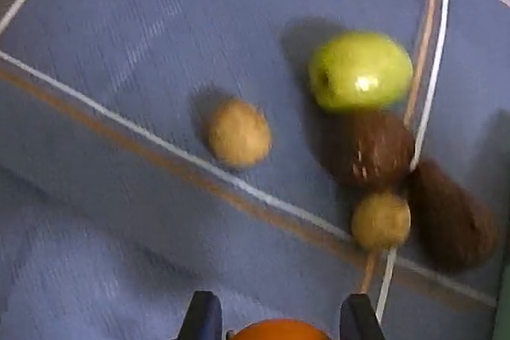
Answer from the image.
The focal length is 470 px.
From the image, the width of the green apple at [358, 68] is estimated at 3.4 cm.
The true width of the wrinkled dark fruit at [457, 228] is 3.1 cm.
By my estimate, the wrinkled dark fruit at [457, 228] is 19.5 cm from the camera.
